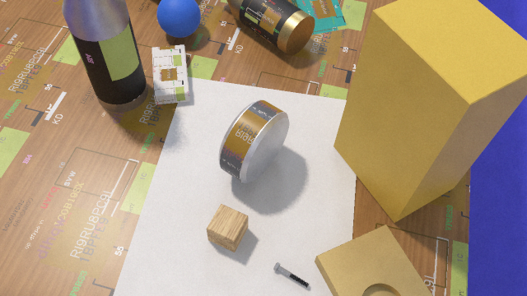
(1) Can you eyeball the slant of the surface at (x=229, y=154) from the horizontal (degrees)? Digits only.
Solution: 64
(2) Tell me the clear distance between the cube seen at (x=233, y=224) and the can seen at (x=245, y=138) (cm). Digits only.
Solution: 3
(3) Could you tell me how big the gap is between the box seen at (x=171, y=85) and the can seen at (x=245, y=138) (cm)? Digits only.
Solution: 10
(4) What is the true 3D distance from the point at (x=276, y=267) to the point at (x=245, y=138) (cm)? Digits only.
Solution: 13
